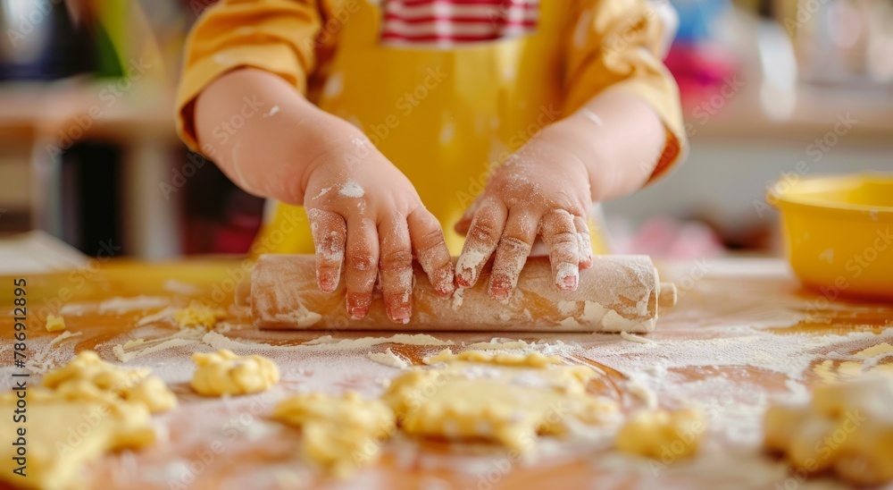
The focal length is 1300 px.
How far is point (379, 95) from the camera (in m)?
0.783
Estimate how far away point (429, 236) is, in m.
0.635
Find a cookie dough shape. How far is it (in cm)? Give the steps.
Pixel: (496, 399)
Edges: (382, 397), (616, 404)
Apparent span = √((616 − 382)² + (404 − 397)²) = 234 px
True span ≈ 9.7 cm
Depth = focal length × true span ÷ apparent span = 1300 × 9.7 ÷ 234 = 53.9 cm
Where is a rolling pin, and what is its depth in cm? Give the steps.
Pixel: (473, 305)
Edges: (252, 301), (673, 301)
Apparent span = 673 − 252 = 421 px
True span ≈ 21.1 cm
Depth = focal length × true span ÷ apparent span = 1300 × 21.1 ÷ 421 = 65.2 cm
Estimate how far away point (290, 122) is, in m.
0.686
